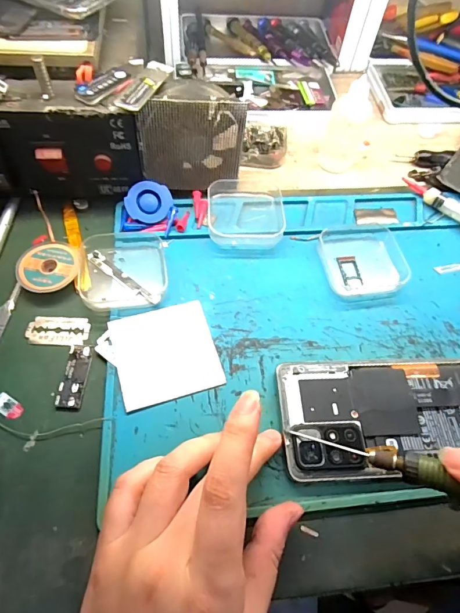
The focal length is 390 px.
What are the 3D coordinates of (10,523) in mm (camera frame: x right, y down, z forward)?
(-121, 120, 213)

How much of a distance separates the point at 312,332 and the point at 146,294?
12.6cm

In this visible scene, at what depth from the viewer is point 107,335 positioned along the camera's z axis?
270mm

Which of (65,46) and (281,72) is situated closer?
(65,46)

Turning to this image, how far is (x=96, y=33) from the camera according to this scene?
0.905ft

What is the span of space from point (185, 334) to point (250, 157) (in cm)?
19.5

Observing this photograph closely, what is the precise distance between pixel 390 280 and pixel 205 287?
149mm

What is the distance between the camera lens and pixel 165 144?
0.987 feet

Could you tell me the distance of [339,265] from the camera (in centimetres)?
31.4

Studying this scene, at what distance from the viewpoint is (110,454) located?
232 millimetres

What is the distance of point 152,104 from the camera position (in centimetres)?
27.5

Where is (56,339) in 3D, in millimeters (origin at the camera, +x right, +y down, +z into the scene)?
(-121, 23, 270)

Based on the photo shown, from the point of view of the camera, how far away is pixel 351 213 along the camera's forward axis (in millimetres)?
342

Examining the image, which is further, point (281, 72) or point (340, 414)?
point (281, 72)

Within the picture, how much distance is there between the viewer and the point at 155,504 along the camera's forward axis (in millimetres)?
188

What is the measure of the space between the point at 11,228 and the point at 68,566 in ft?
0.810

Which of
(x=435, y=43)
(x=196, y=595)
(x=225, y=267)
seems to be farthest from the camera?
(x=435, y=43)

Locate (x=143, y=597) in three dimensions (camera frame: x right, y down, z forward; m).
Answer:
(-0.037, 0.124, 0.164)

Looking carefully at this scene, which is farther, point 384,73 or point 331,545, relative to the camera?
point 384,73

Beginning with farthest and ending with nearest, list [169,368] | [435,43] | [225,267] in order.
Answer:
[435,43] > [225,267] > [169,368]

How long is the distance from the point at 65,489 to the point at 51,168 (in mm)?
227

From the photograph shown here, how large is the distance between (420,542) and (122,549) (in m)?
0.168

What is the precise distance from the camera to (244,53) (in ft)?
1.465
